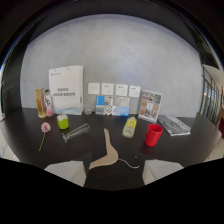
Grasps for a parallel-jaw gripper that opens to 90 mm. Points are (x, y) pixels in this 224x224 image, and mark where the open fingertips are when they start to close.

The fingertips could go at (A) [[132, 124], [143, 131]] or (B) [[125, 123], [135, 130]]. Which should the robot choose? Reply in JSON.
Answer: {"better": "B", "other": "finger_hits_object"}

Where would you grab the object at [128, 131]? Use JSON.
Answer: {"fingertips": [[124, 125], [136, 128]]}

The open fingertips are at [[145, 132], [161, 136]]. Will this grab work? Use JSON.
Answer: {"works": true}

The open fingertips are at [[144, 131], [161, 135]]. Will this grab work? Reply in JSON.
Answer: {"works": true}

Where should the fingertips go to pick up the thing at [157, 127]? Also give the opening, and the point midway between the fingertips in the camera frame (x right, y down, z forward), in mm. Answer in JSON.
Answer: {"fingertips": [[144, 130], [162, 136]], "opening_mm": 90, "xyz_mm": [188, 94, 358]}

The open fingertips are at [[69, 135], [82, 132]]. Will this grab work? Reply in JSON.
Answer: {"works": false, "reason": "too_narrow"}

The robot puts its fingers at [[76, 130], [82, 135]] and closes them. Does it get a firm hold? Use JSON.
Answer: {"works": true}

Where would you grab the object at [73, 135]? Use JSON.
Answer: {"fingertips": [[79, 129], [84, 134]]}

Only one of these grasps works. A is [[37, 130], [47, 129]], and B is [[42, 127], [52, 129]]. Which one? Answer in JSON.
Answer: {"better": "B", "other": "finger_hits_object"}

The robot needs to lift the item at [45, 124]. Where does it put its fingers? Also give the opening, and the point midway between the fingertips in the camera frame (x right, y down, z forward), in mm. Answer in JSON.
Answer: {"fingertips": [[41, 129], [51, 127]], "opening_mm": 73, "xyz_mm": [-380, 92, 392]}

